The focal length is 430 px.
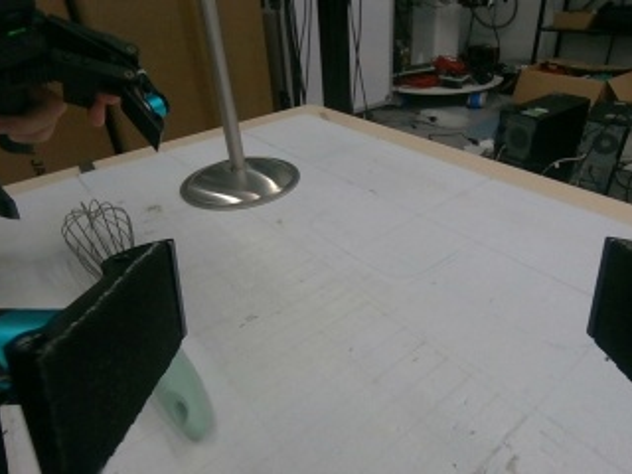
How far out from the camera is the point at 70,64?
269 millimetres

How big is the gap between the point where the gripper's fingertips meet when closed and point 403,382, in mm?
185

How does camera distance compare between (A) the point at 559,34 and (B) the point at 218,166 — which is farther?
(A) the point at 559,34

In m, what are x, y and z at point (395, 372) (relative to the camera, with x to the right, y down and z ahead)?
(0.053, 0.088, 0.278)

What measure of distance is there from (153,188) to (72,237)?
120mm

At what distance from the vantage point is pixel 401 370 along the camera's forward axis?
0.28 meters

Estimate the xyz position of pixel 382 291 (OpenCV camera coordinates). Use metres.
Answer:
(0.054, 0.044, 0.347)

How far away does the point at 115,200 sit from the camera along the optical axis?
53.3 cm

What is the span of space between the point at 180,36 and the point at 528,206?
57.59 inches

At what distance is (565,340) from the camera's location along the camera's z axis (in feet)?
0.94

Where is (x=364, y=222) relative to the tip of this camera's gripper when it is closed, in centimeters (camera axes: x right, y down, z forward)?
(3.5, -2.2, 33.0)

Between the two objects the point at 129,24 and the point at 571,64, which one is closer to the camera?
the point at 129,24

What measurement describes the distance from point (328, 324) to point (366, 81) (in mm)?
2567

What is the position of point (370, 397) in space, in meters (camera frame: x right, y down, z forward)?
(0.034, 0.099, 0.264)

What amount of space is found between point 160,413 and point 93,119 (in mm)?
198

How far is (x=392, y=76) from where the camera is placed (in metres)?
2.82

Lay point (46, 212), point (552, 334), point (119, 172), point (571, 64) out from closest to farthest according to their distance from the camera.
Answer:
1. point (552, 334)
2. point (46, 212)
3. point (119, 172)
4. point (571, 64)

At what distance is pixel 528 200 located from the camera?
1.476 feet

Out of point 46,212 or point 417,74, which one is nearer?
point 46,212

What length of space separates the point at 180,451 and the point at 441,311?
19.9cm

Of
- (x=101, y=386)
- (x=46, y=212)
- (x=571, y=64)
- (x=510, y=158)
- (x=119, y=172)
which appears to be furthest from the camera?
(x=571, y=64)

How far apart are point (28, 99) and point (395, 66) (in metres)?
2.98

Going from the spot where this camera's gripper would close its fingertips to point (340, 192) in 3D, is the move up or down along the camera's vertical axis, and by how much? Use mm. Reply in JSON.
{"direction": "up", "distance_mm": 58}

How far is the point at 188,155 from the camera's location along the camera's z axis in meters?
0.64

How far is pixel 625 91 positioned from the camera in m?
2.16

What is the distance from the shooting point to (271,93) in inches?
69.83

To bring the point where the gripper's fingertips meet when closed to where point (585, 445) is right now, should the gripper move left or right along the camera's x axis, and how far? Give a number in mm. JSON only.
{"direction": "right", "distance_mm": 132}
